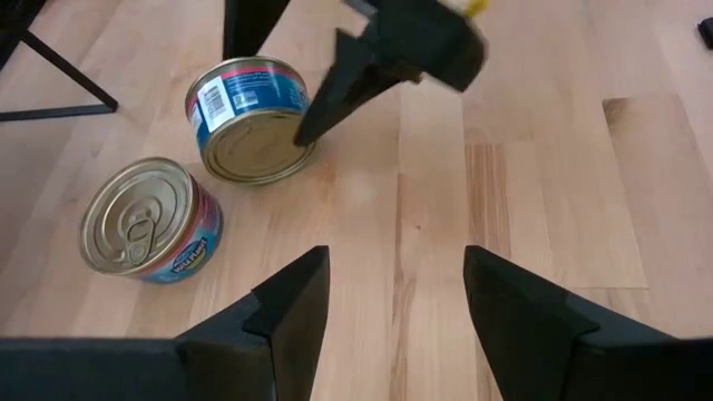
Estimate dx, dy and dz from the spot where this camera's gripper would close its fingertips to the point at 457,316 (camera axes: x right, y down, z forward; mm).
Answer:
(47, 48, 102)

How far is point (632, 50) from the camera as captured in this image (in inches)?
10.38

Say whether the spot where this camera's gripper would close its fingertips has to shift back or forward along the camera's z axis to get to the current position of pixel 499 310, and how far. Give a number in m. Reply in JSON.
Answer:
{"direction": "back", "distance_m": 0.028}

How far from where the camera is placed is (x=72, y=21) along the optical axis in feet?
1.488

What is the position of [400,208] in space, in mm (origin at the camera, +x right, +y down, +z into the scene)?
(28, 4, 248)

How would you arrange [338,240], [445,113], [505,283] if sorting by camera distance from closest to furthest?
[505,283]
[338,240]
[445,113]

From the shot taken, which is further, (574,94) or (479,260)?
(574,94)

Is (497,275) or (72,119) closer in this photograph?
(497,275)

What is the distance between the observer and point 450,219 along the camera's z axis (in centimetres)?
23.8

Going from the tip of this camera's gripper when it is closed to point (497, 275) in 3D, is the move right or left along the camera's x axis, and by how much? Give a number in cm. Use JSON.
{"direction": "right", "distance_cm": 2.2}

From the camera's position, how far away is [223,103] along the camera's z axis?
0.700ft

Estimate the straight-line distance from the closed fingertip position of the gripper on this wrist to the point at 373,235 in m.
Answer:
0.135

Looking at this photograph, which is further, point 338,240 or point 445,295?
point 338,240

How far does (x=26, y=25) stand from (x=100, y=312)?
44.6cm

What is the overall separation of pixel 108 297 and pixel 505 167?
0.303m

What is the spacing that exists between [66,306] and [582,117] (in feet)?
1.322

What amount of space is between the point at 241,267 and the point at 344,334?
89mm

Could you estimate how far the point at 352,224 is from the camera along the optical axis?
0.251m

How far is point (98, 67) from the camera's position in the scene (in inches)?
15.70

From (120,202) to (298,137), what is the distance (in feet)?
0.454

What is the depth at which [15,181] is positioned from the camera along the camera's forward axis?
0.345 meters

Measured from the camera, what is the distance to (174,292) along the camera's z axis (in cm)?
25.7

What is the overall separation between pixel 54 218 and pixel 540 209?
0.392 m

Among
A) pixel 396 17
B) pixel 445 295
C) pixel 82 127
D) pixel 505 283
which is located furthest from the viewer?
pixel 82 127

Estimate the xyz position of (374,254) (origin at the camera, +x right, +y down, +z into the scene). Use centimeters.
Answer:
(1.0, 3.4, 23.8)

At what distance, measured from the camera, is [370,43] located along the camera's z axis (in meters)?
0.161

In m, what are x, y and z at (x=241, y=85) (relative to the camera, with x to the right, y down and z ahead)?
(-0.071, -0.071, 0.216)
